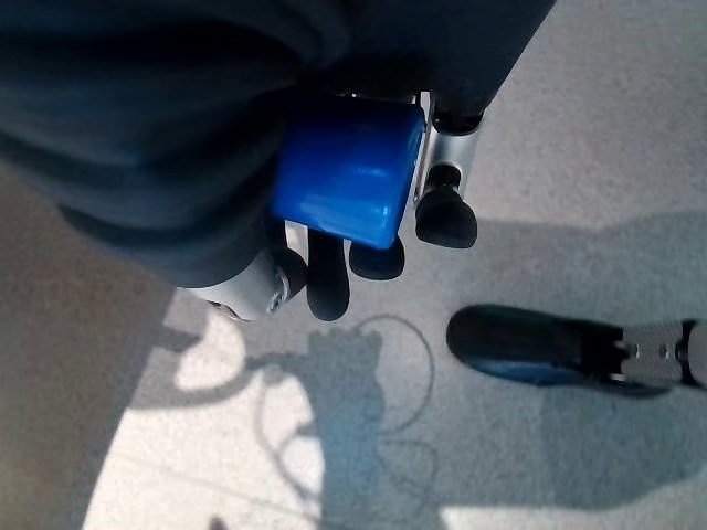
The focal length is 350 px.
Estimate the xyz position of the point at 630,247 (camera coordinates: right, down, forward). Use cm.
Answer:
(37.1, -4.4, 44.3)

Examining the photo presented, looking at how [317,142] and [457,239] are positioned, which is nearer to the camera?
[317,142]

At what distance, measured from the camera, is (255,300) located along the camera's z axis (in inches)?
4.03

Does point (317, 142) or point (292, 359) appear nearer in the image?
point (317, 142)

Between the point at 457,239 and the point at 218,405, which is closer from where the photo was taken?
the point at 457,239

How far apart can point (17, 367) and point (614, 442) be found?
2.223 feet

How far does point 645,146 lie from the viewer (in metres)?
0.48

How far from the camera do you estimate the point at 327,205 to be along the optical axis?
0.299ft

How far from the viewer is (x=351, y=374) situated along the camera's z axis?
40.3 cm

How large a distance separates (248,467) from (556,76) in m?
0.67

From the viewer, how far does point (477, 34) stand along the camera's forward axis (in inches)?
2.90

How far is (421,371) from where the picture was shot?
405 mm

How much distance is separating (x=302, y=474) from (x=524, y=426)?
0.821ft

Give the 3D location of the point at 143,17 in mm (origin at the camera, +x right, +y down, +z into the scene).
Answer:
(-23, -31, 41)

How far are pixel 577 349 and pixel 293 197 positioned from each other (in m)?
0.39

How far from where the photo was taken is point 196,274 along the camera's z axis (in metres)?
0.08

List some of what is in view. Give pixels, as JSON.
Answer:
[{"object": "blue handle", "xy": [348, 177]}]

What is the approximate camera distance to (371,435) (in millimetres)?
386
